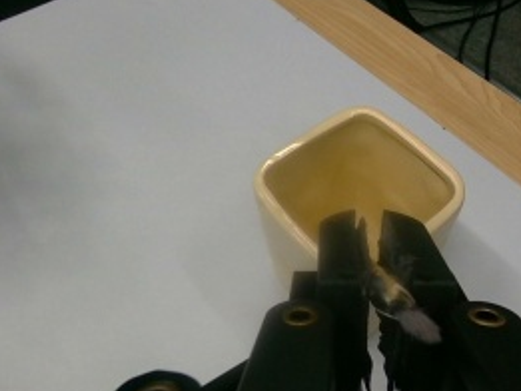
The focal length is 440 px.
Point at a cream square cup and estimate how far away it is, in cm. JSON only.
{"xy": [358, 166], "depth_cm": 26.7}
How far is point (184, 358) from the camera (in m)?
0.276
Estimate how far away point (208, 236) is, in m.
0.320
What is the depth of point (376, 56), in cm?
44.8
